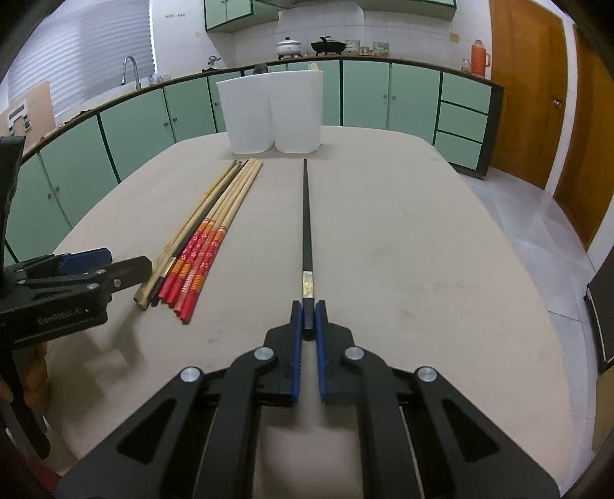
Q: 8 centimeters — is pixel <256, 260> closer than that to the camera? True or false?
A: False
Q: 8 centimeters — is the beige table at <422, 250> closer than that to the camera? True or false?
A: False
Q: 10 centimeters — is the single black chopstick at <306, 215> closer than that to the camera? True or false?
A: False
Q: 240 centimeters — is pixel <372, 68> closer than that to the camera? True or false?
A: True
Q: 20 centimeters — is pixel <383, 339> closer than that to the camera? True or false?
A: True
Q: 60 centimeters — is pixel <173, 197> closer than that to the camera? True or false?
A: True
